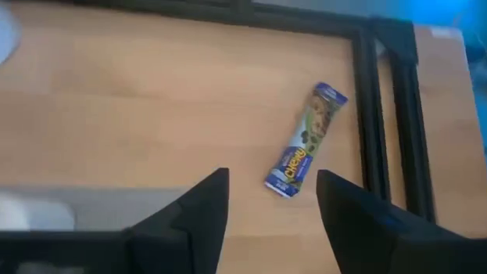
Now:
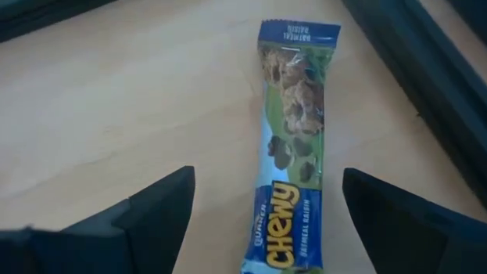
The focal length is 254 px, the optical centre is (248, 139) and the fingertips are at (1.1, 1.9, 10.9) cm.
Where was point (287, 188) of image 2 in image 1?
[302, 151]
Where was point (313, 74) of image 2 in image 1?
[330, 113]
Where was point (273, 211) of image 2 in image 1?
[294, 156]
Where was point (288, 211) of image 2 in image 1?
[299, 159]
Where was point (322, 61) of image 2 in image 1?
[335, 110]
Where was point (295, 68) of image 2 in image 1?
[324, 108]
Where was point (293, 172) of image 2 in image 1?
[307, 146]
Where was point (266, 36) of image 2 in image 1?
[318, 88]
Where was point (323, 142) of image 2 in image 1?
[322, 141]
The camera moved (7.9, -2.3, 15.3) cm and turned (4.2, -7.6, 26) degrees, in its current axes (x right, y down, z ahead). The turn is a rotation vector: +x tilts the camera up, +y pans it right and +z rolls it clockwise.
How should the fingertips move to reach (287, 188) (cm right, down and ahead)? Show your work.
In image 1: (302, 151)
Lens distortion: small
With the camera's turn undone = (302, 151) rotated by (-4.2, 7.6, -26) degrees = (342, 136)
Disparity in x = 342 − 287 = 55 px
Pixels from centre = 342 − 248 = 94 px
Depth = (focal length × move right − pixels from centre × move ahead) ÷ disparity = (254 × 7.9 − 94 × 15.3) ÷ 55 = (2006.6 − 1438.2) ÷ 55 = 568.4 ÷ 55 = 10.3 cm
Right of the camera = (x − centre x) × depth ÷ focal length = (287 − 248) × 10.3 ÷ 254 = 1.6 cm
Down from the camera = (y − centre y) × depth ÷ focal length = (188 − 139) × 10.3 ÷ 254 = 2.0 cm
Offset = (right, down, depth) − fingertips = (1.6, 2.0, 10.3) − (1.1, 1.9, 10.9) = (0.5, 0.1, -0.6) cm
Would closing now pinch that exact spot? yes
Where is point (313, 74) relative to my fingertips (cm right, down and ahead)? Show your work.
In image 1: (330, 113)
Lens distortion: small
With the camera's turn undone = (330, 113) rotated by (-4.2, 7.6, -26) degrees = (350, 88)
Disparity in x = 350 − 313 = 37 px
Pixels from centre = 350 − 248 = 102 px
Depth = (focal length × move right − pixels from centre × move ahead) ÷ disparity = (254 × 7.9 − 102 × 15.3) ÷ 37 = (2006.6 − 1560.6) ÷ 37 = 446 ÷ 37 = 12.1 cm
Right of the camera = (x − centre x) × depth ÷ focal length = (313 − 248) × 12.1 ÷ 254 = 3.1 cm
Down from the camera = (y − centre y) × depth ÷ focal length = (74 − 139) × 12.1 ÷ 254 = -3.1 cm
Offset = (right, down, depth) − fingertips = (3.1, -3.1, 12.1) − (1.1, 1.9, 10.9) = (2.0, -5.0, 1.2) cm
Would closing now pinch that exact spot? no
